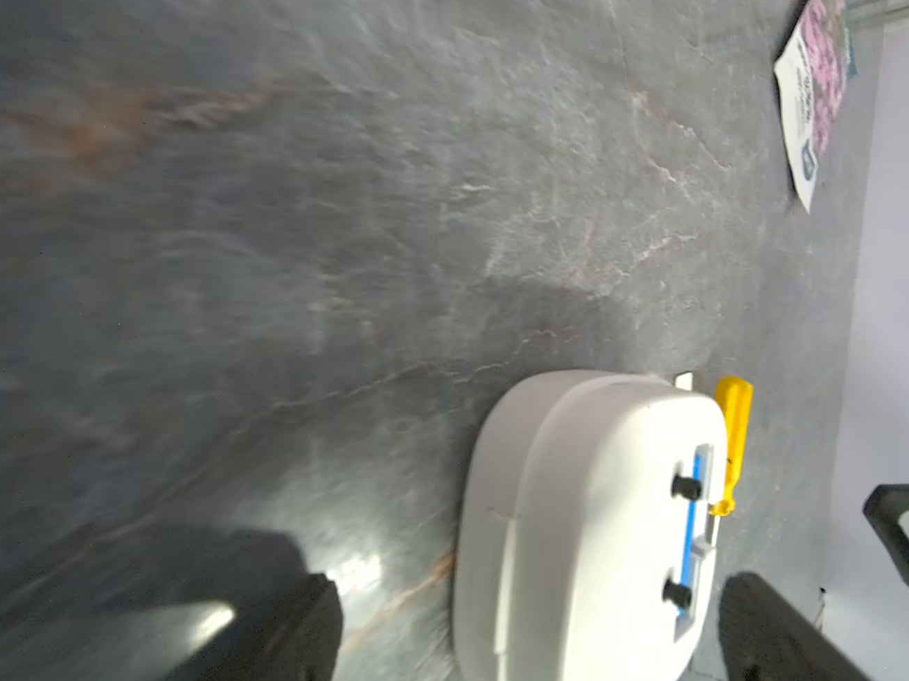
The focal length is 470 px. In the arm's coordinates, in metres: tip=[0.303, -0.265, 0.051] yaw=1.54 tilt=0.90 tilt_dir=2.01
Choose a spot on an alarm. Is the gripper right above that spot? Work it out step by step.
Alarm: at (587, 535)
Going straight down, the gripper lands at: (420, 538)
Error right in the picture ≈ 0.018 m
Error up in the picture ≈ 0.007 m
Picture right, in the arm's axes = (cos(yaw), sin(yaw)) = (cos(1.54), sin(1.54)) = (0.031, 1.000)
Picture up, in the arm's axes = (-sin(yaw), cos(yaw)) = (-1.000, 0.031)
Move = error right × picture right + error up × picture up = 0.018 × (0.031, 1.000) + 0.007 × (-1.000, 0.031) = (-0.006, 0.018) m
Target = tip + move = (0.303, -0.265) + (-0.006, 0.018) = (0.297, -0.247) m
Length of the move = √((-0.006)² + 0.018²) = 0.019 m
Lined up (within 0.02 m)? 0.019 < 0.02, so yes
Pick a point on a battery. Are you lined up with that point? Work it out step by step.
Battery: at (688, 535)
Going straight down, the gripper lands at: (420, 538)
Error right in the picture ≈ 0.069 m
Error up in the picture ≈ -0.013 m
Picture right, in the arm's axes = (cos(yaw), sin(yaw)) = (cos(1.54), sin(1.54)) = (0.031, 1.000)
Picture up, in the arm's axes = (-sin(yaw), cos(yaw)) = (-1.000, 0.031)
Move = error right × picture right + error up × picture up = 0.069 × (0.031, 1.000) + (-0.013) × (-1.000, 0.031) = (0.015, 0.069) m
Target = tip + move = (0.303, -0.265) + (0.015, 0.069) = (0.318, -0.196) m
Length of the move = √(0.015² + 0.069²) = 0.071 m
Lined up (within 0.02 m)? 0.071 ≥ 0.02, so no
